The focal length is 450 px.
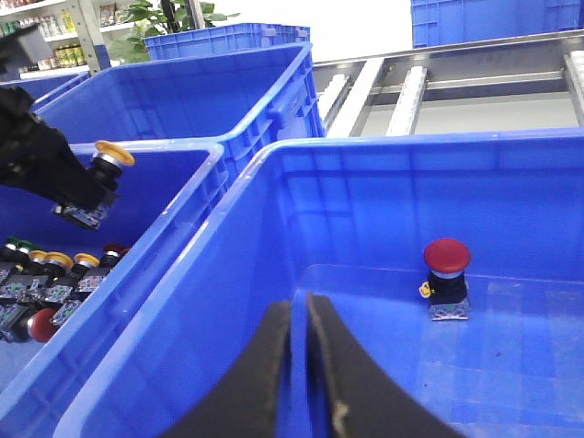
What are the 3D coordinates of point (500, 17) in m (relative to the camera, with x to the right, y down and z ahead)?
(0.410, -0.394, 0.881)

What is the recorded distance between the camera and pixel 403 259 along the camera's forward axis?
43.1 centimetres

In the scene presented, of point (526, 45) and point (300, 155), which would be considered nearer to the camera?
point (300, 155)

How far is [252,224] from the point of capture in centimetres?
36.9

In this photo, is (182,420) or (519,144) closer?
(182,420)

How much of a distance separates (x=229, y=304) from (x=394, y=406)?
275 millimetres

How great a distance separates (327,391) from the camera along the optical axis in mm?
83

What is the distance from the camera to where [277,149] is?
0.399 m

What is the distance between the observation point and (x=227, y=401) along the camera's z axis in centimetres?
7.3

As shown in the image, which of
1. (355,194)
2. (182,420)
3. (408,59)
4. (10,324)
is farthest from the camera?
(408,59)

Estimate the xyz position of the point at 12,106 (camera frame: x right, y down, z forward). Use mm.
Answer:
(-201, -81, 327)

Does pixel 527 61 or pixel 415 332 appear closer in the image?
pixel 415 332

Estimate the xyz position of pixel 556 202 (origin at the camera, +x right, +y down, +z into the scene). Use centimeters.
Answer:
(20.3, -1.2, 34.6)

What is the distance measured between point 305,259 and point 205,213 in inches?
4.99

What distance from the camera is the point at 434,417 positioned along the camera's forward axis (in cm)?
6.6

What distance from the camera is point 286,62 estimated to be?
661 mm

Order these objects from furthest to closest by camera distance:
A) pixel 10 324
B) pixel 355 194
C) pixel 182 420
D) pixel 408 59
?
pixel 408 59 > pixel 10 324 > pixel 355 194 > pixel 182 420

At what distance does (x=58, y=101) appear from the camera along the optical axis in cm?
69.3

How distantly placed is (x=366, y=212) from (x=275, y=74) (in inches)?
13.90

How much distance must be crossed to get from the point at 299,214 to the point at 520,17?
0.726 metres

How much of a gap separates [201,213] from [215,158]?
5.7cm

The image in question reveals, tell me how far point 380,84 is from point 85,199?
68.3cm

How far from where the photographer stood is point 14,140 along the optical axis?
1.103ft
